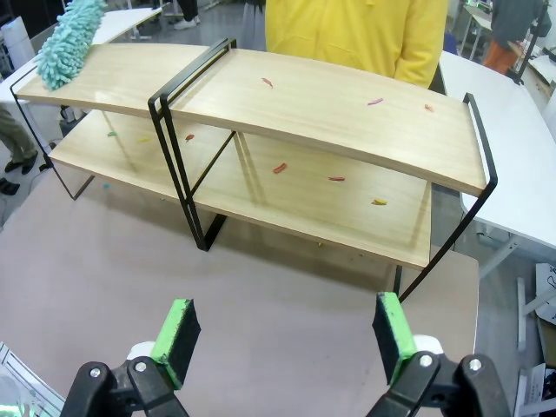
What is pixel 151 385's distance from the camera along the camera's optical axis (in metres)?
0.077

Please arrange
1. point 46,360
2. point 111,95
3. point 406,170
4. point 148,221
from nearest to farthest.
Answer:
point 406,170 < point 111,95 < point 46,360 < point 148,221

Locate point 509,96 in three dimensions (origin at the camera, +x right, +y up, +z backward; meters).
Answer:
(1.080, 0.551, -1.115)

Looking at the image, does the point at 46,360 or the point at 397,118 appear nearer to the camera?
the point at 397,118

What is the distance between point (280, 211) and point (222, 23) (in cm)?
317.4

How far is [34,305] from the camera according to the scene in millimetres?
534

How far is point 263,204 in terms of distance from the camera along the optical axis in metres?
0.507

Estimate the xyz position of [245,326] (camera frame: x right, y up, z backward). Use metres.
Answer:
(-0.060, -0.203, -0.546)

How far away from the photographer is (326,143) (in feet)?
1.094

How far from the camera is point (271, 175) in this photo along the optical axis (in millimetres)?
547

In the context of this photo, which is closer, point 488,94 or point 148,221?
point 148,221

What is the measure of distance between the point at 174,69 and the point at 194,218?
0.256 meters

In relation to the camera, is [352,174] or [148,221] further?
[148,221]

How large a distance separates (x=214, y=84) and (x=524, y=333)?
5.143 ft

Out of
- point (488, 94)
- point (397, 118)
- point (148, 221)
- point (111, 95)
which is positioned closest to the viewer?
point (397, 118)

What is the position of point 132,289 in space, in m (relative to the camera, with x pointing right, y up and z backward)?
(-0.296, -0.152, -0.578)

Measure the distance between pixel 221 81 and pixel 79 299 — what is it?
1.707 ft

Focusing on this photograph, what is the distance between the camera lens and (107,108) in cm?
39.0

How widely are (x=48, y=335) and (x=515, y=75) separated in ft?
7.073

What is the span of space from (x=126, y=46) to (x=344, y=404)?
77.5 centimetres

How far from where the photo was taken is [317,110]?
36.5 cm

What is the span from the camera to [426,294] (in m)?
0.581

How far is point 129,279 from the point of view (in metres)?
0.590
